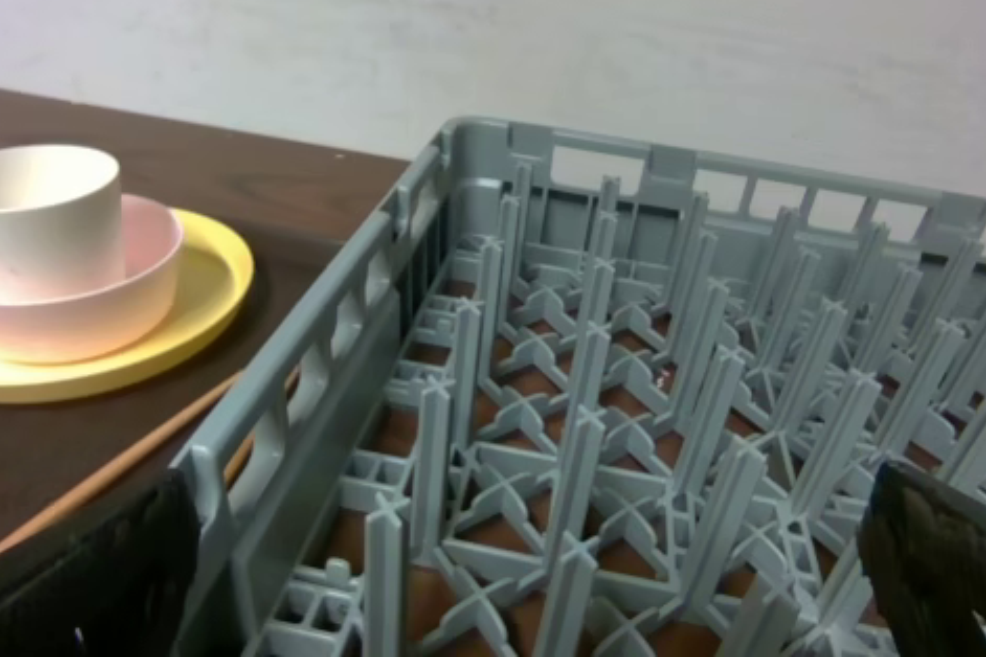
Panning which way, left or right, would carry the white cup out of view before it ever reaches the centre?

right

If you push the white cup sideways from its right side, as seen from the camera, does it move toward the gripper or away from the gripper?

away from the gripper

